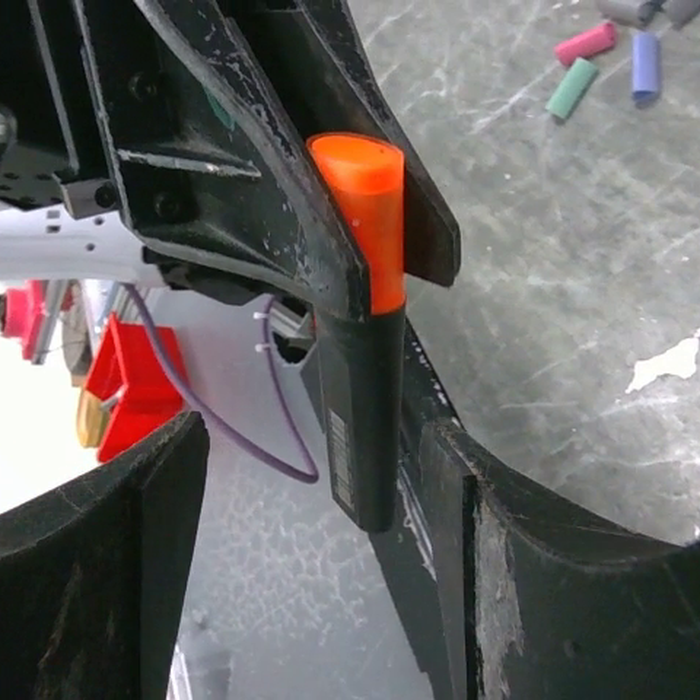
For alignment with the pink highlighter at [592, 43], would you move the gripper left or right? right
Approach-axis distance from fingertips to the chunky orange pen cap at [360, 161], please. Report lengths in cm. 2.5cm
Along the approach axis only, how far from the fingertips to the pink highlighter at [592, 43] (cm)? 26.0cm
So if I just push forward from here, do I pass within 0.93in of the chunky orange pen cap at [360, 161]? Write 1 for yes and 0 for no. 0
